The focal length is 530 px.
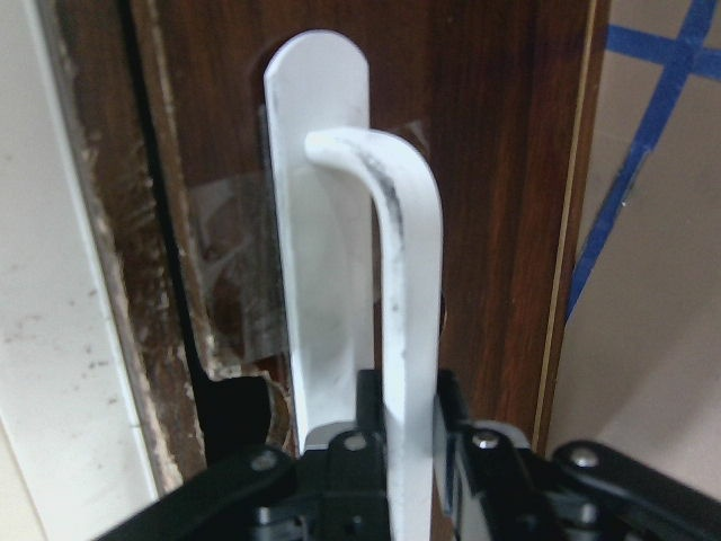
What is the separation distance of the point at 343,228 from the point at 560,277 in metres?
0.155

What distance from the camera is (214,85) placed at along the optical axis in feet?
0.372

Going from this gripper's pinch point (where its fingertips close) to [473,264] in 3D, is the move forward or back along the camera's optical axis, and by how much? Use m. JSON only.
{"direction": "forward", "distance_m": 0.047}

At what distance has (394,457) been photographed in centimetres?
13.3

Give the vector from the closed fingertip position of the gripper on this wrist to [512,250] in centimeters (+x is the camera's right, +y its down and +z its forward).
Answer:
(4.8, -4.6, 6.2)

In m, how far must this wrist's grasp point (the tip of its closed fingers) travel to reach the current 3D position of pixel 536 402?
0.148

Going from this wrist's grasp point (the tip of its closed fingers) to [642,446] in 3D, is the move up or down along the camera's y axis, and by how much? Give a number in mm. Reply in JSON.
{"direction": "down", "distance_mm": 51}

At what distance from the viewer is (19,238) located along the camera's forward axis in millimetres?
107

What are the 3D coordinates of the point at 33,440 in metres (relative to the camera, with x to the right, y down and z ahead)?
(-0.078, 0.040, 0.122)

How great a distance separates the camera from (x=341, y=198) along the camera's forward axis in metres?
0.134

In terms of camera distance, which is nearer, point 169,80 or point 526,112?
point 169,80

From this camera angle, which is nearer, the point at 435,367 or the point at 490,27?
the point at 435,367

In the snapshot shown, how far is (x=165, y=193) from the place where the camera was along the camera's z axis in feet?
0.385

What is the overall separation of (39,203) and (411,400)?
0.092m

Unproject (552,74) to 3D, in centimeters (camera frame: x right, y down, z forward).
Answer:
(7.1, -7.5, 20.3)

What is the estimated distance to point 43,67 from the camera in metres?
0.100

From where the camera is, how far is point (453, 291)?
0.667 feet

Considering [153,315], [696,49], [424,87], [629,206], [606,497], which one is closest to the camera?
[606,497]

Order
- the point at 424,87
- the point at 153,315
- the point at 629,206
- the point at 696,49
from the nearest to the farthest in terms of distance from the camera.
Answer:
1. the point at 153,315
2. the point at 424,87
3. the point at 696,49
4. the point at 629,206

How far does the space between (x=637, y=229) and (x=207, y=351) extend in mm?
191

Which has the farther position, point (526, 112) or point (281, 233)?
point (526, 112)

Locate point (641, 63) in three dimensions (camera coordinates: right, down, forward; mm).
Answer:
(109, -82, 211)

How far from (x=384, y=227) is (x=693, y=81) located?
6.27 inches

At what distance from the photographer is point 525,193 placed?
215 millimetres

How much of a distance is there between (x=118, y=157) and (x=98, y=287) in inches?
1.23

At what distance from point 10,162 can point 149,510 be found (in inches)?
2.79

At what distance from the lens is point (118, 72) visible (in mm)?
104
